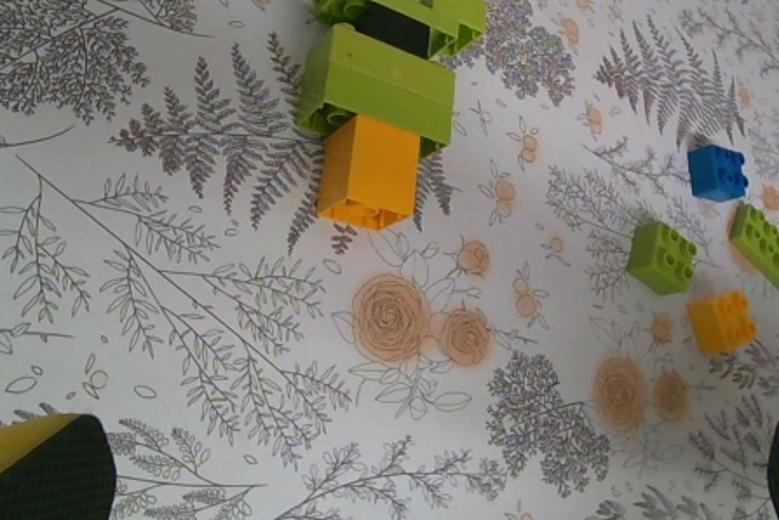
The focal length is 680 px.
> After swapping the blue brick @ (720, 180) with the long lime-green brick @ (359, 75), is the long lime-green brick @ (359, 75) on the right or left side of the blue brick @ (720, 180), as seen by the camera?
right
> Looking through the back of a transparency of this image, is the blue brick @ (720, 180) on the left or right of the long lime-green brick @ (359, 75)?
left
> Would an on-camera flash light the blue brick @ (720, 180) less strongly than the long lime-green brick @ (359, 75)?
yes
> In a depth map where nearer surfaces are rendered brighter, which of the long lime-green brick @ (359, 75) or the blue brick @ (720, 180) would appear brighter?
the long lime-green brick
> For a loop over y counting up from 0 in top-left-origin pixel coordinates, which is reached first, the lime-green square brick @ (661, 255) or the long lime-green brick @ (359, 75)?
the long lime-green brick
